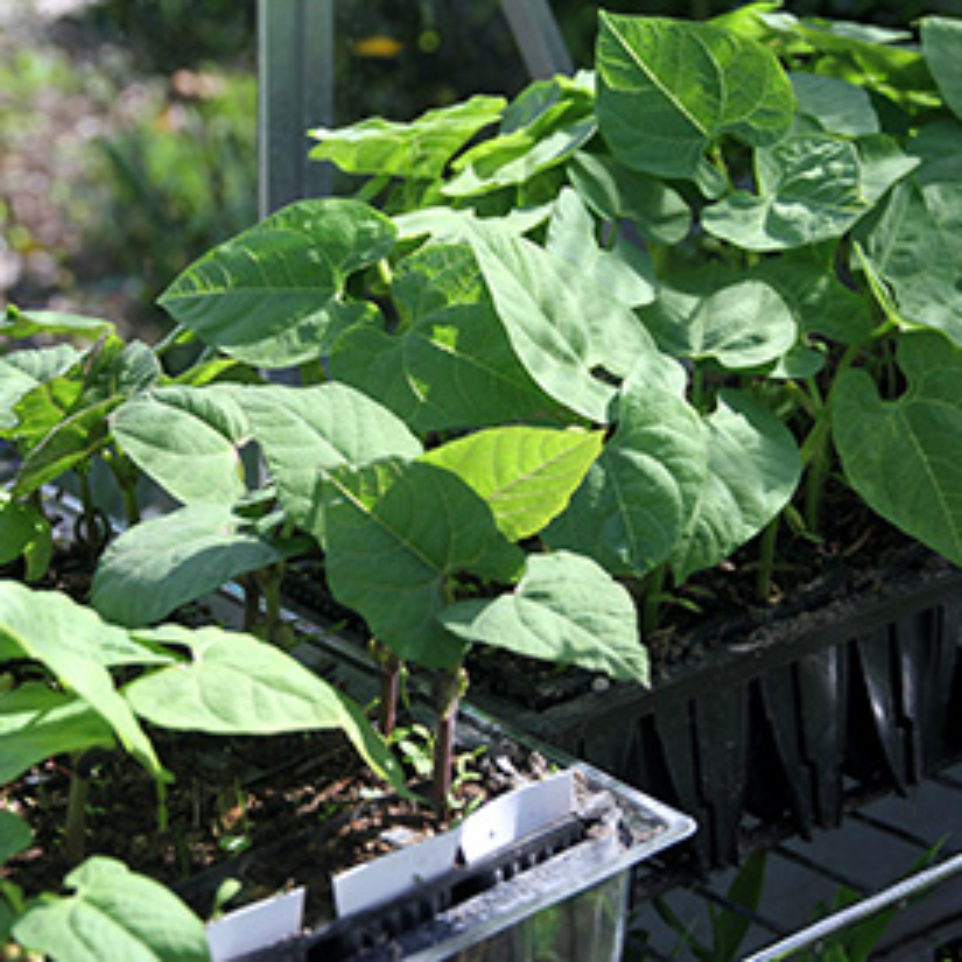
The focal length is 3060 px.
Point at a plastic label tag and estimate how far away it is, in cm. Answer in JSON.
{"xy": [393, 872], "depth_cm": 95.2}
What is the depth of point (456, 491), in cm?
97.8
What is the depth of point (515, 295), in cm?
105.6
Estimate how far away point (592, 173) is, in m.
1.191
